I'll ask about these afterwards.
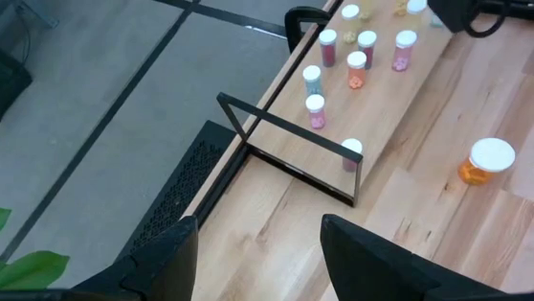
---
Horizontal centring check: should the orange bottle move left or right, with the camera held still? Left
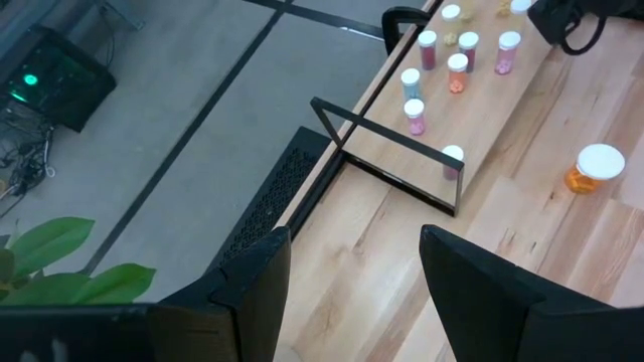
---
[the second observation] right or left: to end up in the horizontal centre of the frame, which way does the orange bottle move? Left
